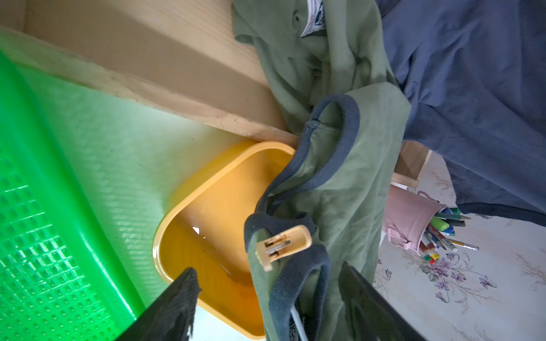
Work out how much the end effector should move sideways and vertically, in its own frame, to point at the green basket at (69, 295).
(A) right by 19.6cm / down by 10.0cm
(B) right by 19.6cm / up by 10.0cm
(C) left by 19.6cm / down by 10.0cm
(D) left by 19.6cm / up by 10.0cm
C
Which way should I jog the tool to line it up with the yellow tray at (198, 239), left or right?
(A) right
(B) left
B
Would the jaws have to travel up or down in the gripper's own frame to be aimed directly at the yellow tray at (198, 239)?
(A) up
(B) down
B
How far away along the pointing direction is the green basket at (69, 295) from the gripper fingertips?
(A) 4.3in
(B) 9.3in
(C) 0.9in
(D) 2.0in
D
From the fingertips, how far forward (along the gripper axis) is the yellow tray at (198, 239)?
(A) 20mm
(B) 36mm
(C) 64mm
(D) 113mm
D
